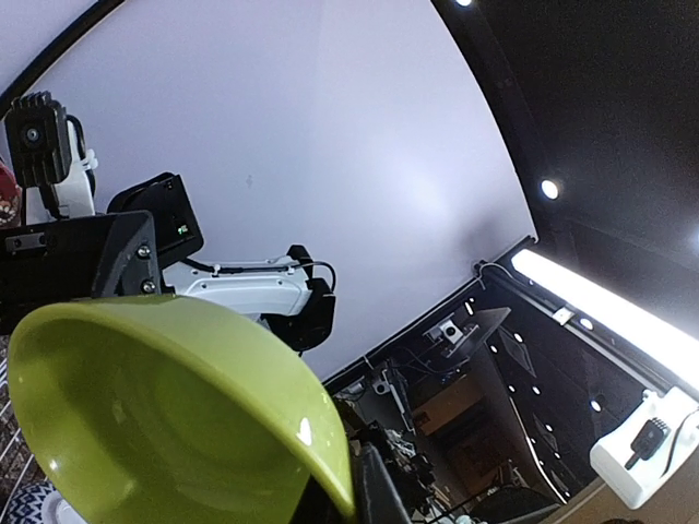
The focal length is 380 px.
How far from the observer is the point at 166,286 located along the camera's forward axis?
337mm

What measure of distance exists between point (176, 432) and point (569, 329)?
666mm

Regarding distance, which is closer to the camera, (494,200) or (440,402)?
(494,200)

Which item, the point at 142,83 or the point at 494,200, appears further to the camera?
the point at 494,200

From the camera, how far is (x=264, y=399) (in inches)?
2.48

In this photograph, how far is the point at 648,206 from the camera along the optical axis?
69.31 inches

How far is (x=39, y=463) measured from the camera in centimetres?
8.1

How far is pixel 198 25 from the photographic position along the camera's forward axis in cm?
60.8

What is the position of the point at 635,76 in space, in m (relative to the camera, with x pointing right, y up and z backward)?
(1.614, 1.022, -1.430)

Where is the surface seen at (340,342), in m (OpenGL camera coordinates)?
(0.000, -0.189, -0.890)

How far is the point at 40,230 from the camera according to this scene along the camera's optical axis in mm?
181

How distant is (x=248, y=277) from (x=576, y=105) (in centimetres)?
247.2

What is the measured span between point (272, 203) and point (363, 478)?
71.8cm

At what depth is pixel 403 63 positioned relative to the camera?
713 millimetres

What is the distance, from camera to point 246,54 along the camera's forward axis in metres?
0.65

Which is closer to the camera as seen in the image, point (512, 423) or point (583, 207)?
point (583, 207)

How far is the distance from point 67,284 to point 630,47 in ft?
7.82
